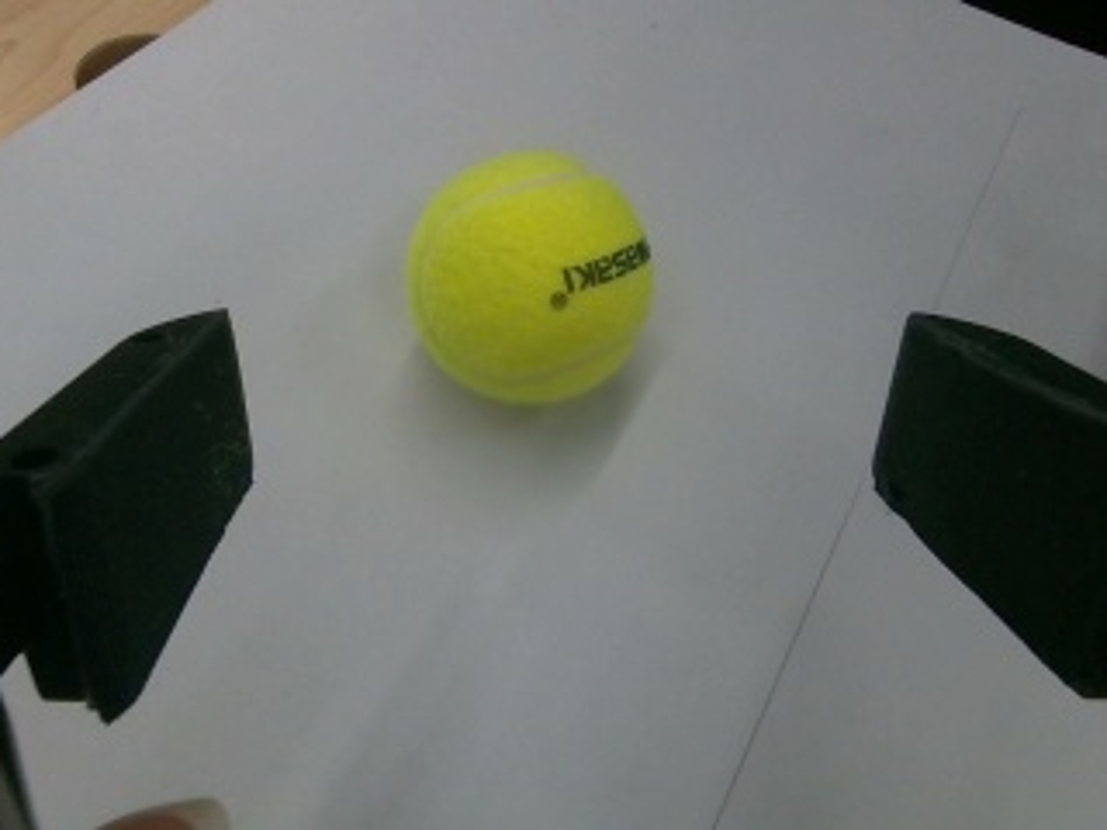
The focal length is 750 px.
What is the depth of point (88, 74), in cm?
30.9
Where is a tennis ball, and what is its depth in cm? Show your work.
Location: (527, 271)
Endpoints: (529, 153), (529, 402)
Apparent span = 402 - 153 = 249 px
True span ~ 6.2 cm
Depth = focal length * true span / apparent span = 750 * 6.2 / 249 = 18.7 cm
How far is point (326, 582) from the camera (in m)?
0.193
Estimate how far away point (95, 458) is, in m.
0.068
